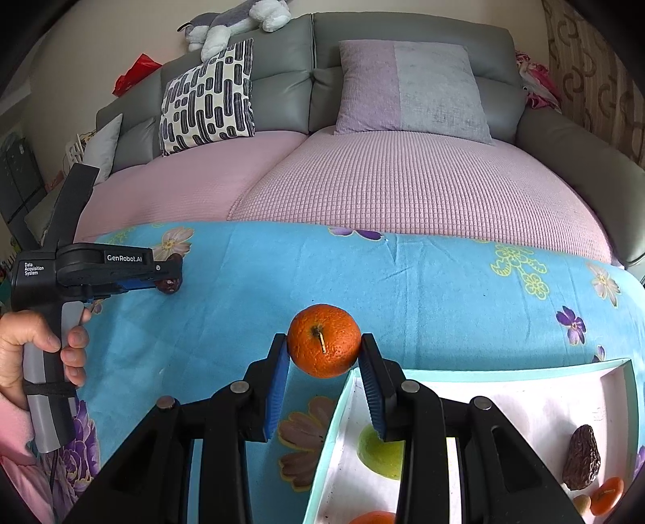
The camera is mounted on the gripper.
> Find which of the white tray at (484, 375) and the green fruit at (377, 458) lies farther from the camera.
It would be the white tray.
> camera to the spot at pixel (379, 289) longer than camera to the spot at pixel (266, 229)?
No.
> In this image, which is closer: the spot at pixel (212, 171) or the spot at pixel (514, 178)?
The spot at pixel (514, 178) is closer.
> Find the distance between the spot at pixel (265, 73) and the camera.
It's about 26.0 inches away.
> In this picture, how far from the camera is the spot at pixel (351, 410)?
Close to 5.8 inches.
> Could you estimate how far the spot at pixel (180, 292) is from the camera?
9.5 inches.
